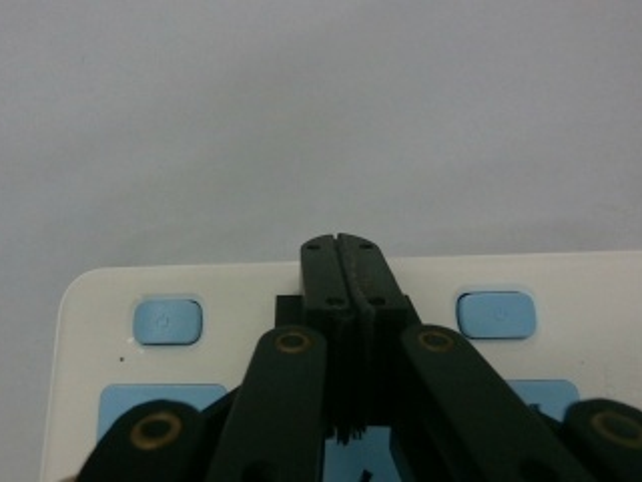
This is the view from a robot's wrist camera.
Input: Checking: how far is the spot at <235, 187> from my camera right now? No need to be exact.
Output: 16 centimetres.
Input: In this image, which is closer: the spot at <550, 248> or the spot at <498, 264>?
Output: The spot at <498, 264>.
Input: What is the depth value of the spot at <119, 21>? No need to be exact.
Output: 17 centimetres.
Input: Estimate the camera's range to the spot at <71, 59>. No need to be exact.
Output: 17 centimetres.
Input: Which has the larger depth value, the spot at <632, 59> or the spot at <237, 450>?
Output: The spot at <632, 59>.
